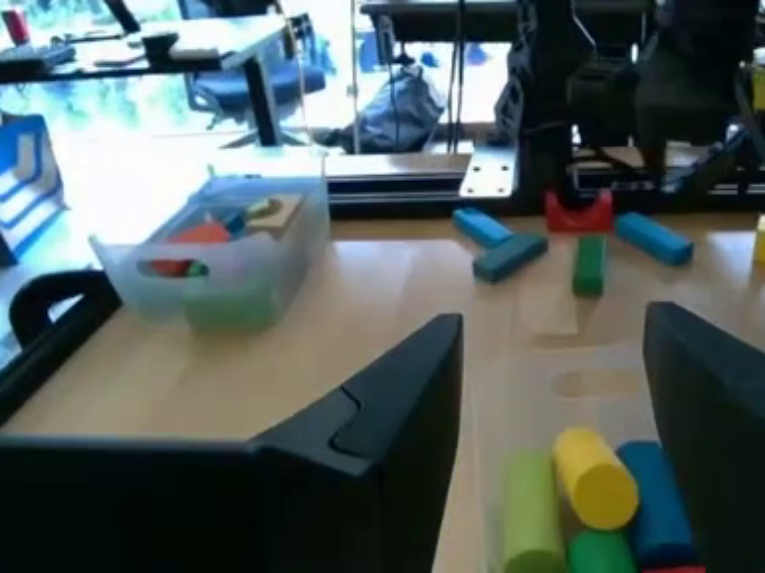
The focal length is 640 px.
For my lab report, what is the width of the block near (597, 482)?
It measures about 0.028 metres.
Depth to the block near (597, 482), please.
Estimated at 0.283 metres.
